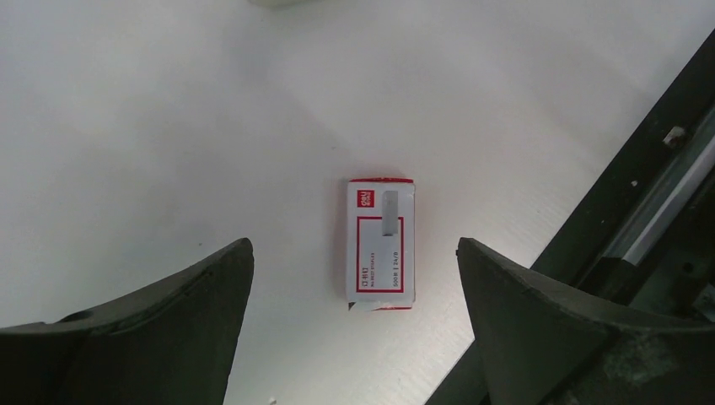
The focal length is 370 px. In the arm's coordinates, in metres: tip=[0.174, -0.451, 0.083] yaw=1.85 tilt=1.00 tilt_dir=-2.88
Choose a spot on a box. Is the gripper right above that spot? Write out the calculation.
Box: pixel (380, 197)
Spot straight below the gripper: (354, 248)
Offset right in the image ≈ 0.015 m
Offset up in the image ≈ 0.029 m
Image right, in the arm's axes = (cos(yaw), sin(yaw)) = (cos(1.85), sin(1.85)) = (-0.276, 0.961)
Image up, in the arm's axes = (-sin(yaw), cos(yaw)) = (-0.961, -0.276)
Move = offset right × image right + offset up × image up = 0.015 × (-0.276, 0.961) + 0.029 × (-0.961, -0.276) = (-0.032, 0.006) m
Target = tip + move = (0.174, -0.451) + (-0.032, 0.006) = (0.142, -0.445) m
Distance to move = √((-0.032)² + 0.006²) = 0.033 m
Lined up (within 0.02 m)? 0.033 ≥ 0.02, so no
